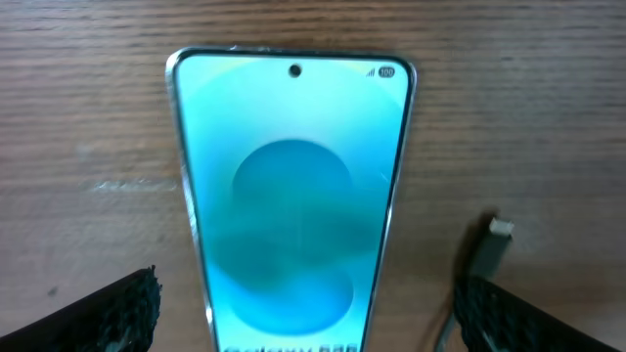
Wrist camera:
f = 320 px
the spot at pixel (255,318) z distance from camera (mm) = 137
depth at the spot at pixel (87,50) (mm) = 89
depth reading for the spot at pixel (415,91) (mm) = 100
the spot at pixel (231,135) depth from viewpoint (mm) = 98
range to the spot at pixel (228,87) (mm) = 91
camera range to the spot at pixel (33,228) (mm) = 114
